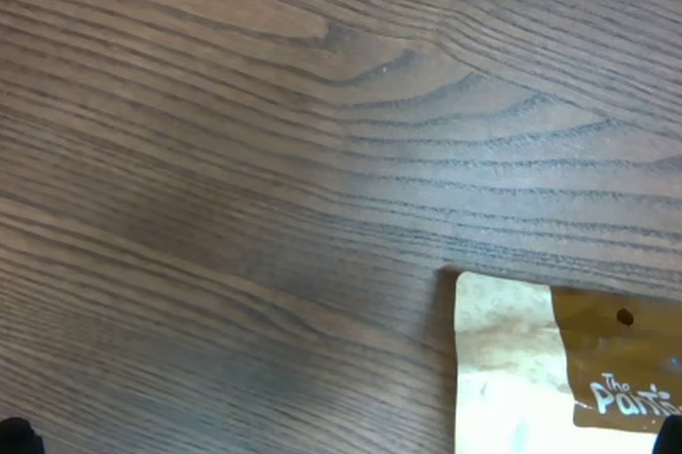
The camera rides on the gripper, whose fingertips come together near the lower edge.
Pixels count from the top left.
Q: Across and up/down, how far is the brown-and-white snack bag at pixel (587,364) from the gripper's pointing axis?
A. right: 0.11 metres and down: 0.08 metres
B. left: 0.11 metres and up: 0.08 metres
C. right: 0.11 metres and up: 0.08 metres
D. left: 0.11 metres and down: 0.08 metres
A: A
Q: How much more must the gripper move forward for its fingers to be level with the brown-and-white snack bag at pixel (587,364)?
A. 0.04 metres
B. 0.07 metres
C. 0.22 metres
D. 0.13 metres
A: D
